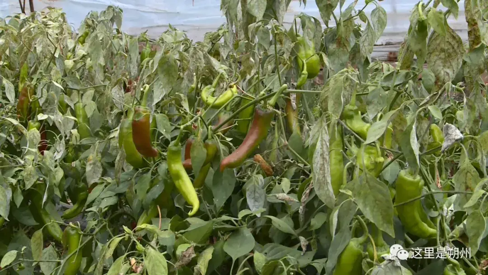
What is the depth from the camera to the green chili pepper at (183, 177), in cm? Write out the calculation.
Opposite edges: (169, 146), (194, 214)
Physical size across the view: about 15.3 cm
Size in pixels = sqrt((194 - 169)^2 + (214 - 146)^2) = 72 px
Focal length: about 450 px
Depth = focal length * physical size / size in pixels = 450 * 15.3 / 72 = 95.6 cm
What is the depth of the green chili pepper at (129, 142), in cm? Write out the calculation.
Opposite edges: (129, 111), (141, 167)
Physical size across the view: about 12.8 cm
Size in pixels = sqrt((141 - 129)^2 + (167 - 111)^2) = 57 px
Depth = focal length * physical size / size in pixels = 450 * 12.8 / 57 = 101.1 cm
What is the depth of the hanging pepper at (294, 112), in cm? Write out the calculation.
Opposite edges: (296, 94), (297, 133)
Physical size across the view: about 10.0 cm
Size in pixels = sqrt((297 - 296)^2 + (133 - 94)^2) = 39 px
Depth = focal length * physical size / size in pixels = 450 * 10.0 / 39 = 115.4 cm
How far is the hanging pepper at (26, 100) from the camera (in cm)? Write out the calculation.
Opposite edges: (28, 85), (20, 119)
Physical size across the view: about 11.0 cm
Size in pixels = sqrt((28 - 20)^2 + (119 - 85)^2) = 35 px
Depth = focal length * physical size / size in pixels = 450 * 11.0 / 35 = 141.4 cm
